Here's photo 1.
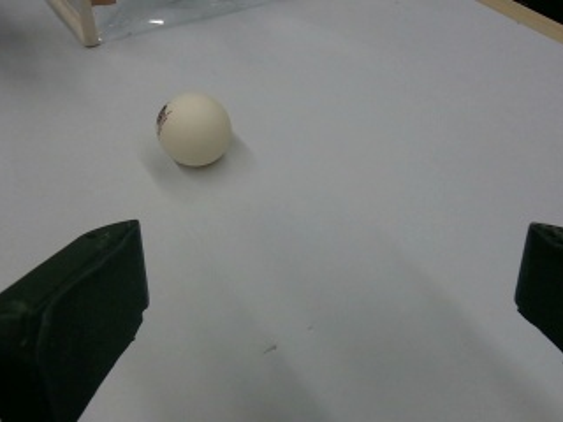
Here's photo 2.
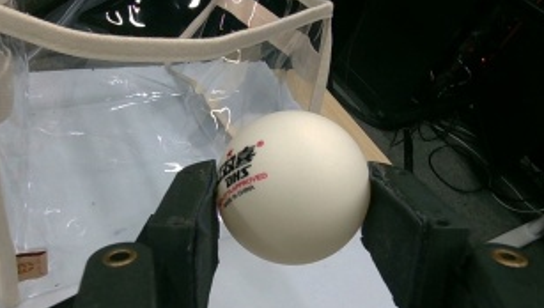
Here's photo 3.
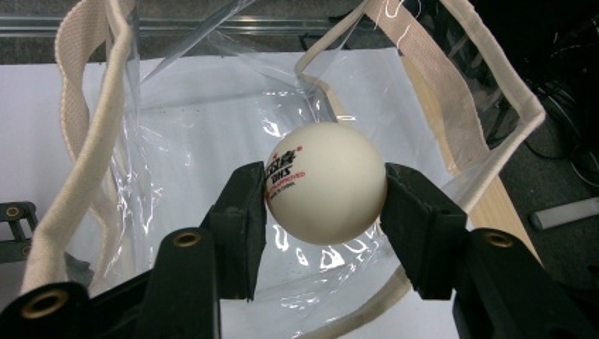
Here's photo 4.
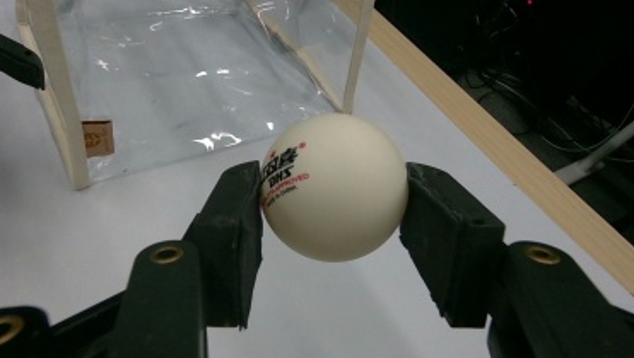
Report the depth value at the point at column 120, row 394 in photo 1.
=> Roughly 147 mm.
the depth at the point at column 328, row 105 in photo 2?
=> Roughly 592 mm.
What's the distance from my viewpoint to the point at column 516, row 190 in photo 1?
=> Roughly 222 mm.
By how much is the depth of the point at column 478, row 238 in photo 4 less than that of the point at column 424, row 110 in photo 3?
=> 338 mm.
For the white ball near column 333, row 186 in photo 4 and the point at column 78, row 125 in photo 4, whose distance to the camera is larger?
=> The point at column 78, row 125 in photo 4.
